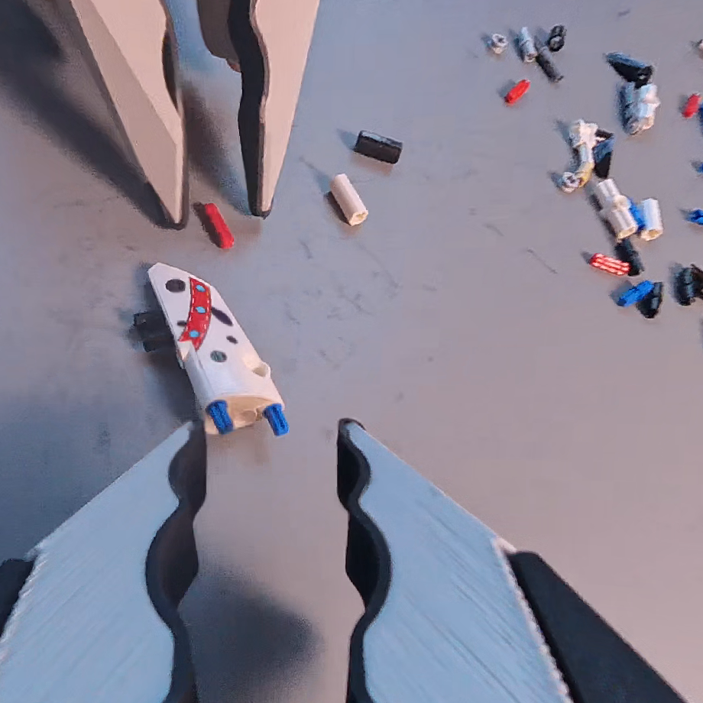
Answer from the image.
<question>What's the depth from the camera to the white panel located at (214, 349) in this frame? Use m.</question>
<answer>0.169</answer>
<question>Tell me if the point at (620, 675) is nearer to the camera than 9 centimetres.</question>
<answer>yes</answer>
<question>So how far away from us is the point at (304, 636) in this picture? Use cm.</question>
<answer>14.7</answer>
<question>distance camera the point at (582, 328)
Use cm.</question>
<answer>25.0</answer>
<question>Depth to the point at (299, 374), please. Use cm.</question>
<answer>19.1</answer>
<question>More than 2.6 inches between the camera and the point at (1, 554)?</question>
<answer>yes</answer>
